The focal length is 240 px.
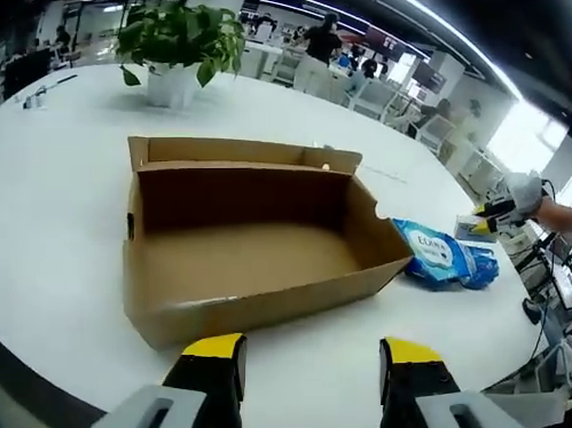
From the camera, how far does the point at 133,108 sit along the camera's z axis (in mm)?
504

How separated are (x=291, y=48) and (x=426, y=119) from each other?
1.884 metres

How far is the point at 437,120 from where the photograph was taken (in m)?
2.349

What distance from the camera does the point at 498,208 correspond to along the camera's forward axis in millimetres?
374

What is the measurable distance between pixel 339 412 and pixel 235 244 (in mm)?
232

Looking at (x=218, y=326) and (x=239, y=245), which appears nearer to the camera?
(x=218, y=326)

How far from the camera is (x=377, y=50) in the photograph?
2444 millimetres

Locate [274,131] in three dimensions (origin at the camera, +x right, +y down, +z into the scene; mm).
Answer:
(-33, -214, 598)

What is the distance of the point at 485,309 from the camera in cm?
34.3

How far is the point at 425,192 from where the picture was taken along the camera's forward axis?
2.103 ft

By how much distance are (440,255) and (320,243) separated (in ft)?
0.748

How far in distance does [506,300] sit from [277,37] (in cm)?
563.9

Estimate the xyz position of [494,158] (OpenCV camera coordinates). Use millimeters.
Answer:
(3912, -1155, 3235)

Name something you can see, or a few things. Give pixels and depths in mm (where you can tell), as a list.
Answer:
- brown shoe box (245, 238): 313 mm
- wipes pack (435, 252): 365 mm
- white table (28, 192)
- potted plant (177, 44): 392 mm

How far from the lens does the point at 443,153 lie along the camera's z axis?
3005 millimetres

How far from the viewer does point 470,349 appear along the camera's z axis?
0.863 ft

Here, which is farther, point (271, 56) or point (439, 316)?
point (271, 56)

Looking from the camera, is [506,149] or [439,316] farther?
[506,149]
